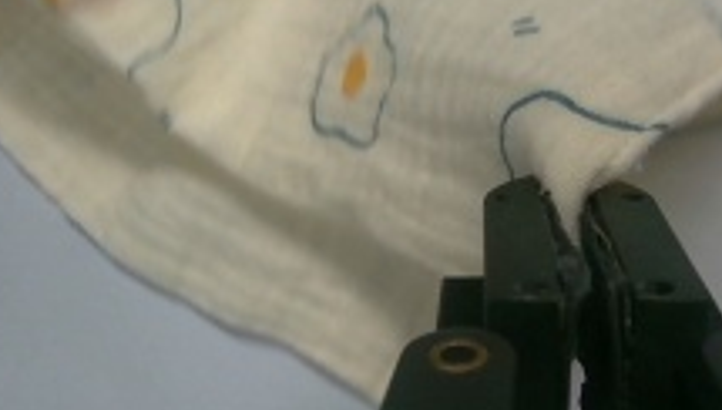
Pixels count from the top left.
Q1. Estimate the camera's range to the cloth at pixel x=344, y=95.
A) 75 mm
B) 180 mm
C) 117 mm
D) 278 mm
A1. B)

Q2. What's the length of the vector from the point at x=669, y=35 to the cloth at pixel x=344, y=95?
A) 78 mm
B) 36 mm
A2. A)

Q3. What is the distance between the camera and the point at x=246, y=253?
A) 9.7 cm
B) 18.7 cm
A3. B)

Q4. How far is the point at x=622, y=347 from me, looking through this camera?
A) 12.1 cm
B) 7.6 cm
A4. B)

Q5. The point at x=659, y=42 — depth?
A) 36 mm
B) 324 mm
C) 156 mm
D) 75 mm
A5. C)

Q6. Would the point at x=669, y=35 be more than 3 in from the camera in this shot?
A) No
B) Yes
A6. B)

